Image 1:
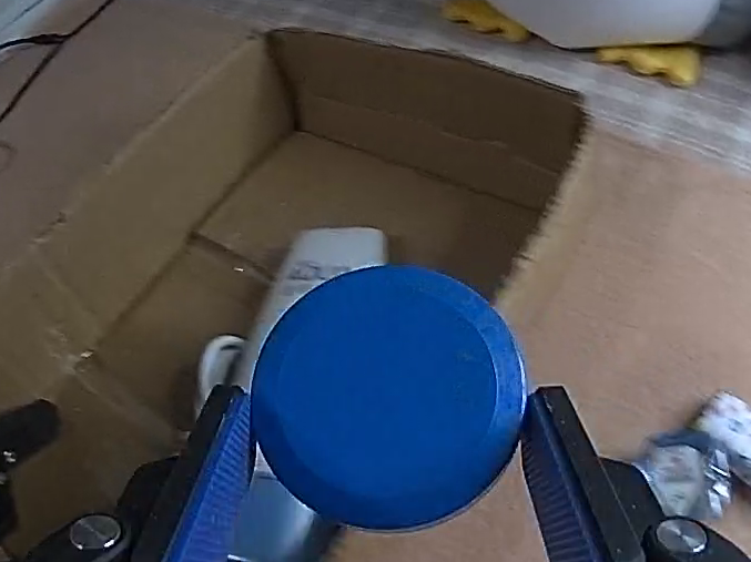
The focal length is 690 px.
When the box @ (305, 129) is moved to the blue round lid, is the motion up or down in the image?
down
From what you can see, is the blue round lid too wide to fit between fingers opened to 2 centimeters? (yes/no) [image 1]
yes
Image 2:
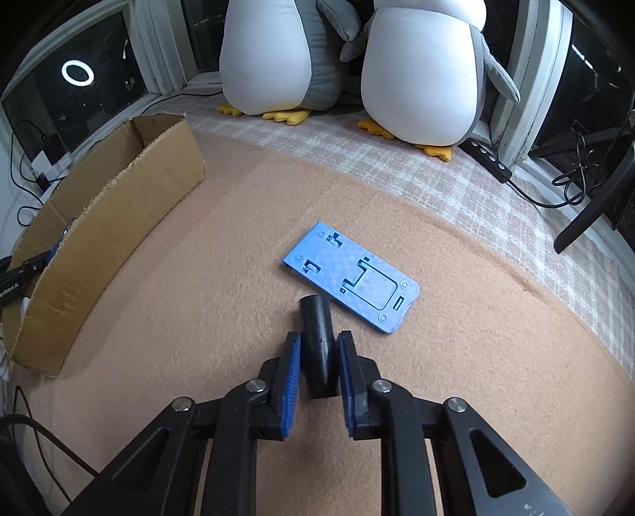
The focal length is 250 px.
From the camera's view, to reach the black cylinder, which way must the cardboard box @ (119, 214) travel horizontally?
right
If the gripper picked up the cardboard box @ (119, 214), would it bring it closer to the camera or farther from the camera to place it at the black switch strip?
farther
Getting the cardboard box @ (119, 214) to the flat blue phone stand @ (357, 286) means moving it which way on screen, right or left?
right
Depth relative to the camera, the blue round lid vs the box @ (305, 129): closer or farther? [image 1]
closer
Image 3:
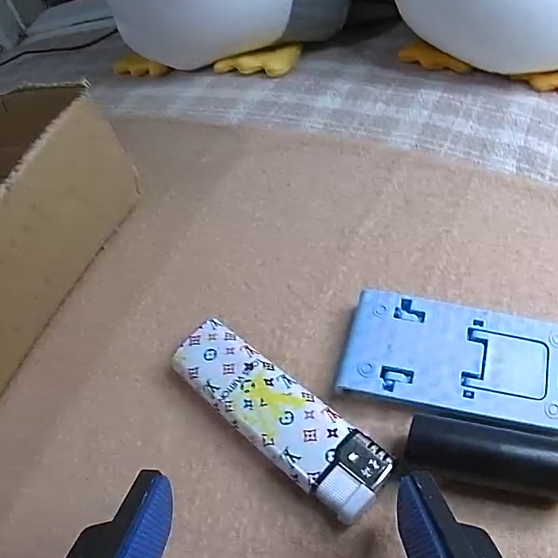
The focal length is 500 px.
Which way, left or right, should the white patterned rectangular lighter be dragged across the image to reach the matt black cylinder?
right
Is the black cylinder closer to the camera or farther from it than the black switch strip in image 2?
closer
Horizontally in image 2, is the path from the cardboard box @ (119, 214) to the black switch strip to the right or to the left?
right
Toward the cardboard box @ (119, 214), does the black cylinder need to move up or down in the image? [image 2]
up
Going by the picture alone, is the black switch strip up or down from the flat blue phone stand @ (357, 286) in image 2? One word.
up
